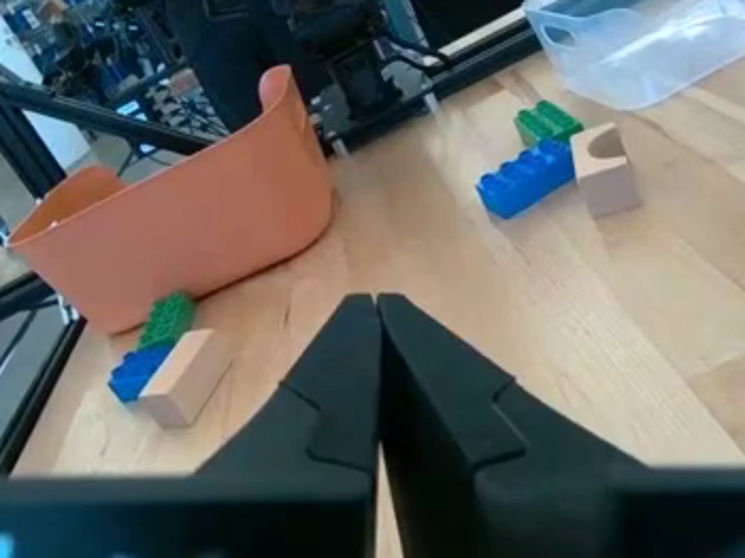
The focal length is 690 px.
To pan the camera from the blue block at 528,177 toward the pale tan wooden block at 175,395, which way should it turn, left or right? Left
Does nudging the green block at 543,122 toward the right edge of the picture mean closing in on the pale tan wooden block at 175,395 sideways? No
